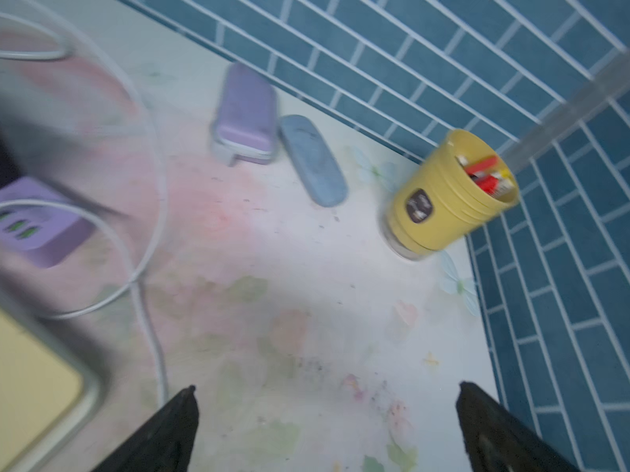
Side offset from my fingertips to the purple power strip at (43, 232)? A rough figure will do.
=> Best guess: 24 cm to the left.
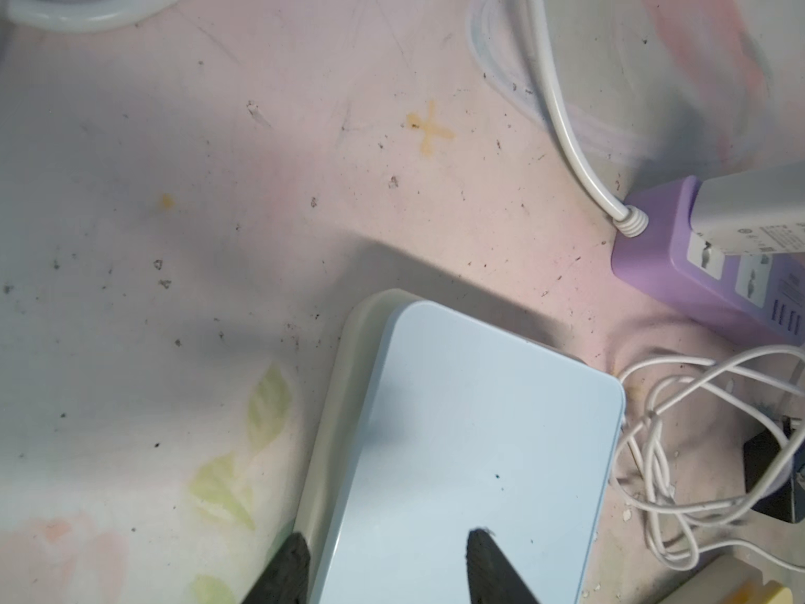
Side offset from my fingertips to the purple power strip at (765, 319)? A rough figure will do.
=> Best guess: 23 cm to the right.
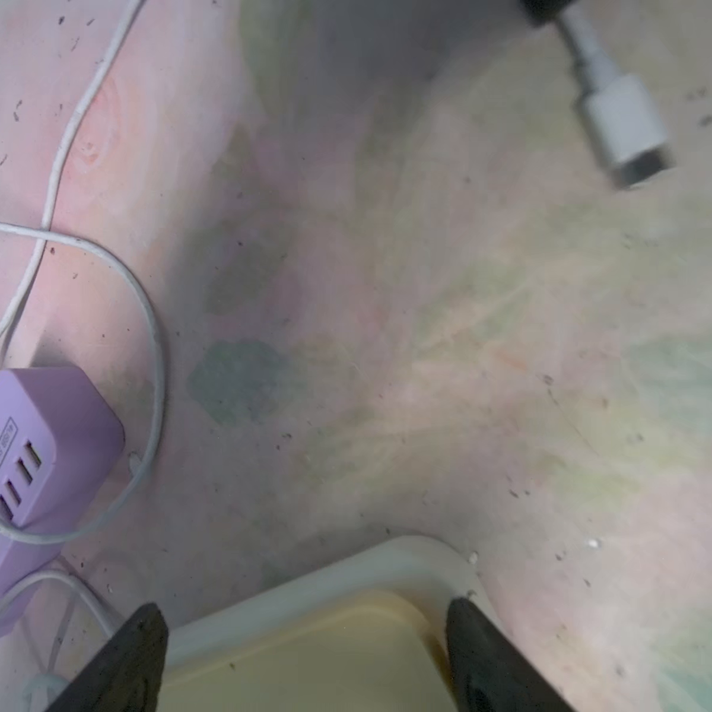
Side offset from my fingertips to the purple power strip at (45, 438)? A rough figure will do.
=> Best guess: 10 cm to the left.
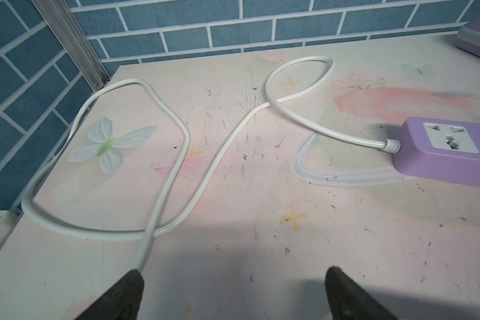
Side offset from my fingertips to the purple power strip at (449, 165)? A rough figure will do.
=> Best guess: 19 cm to the right.
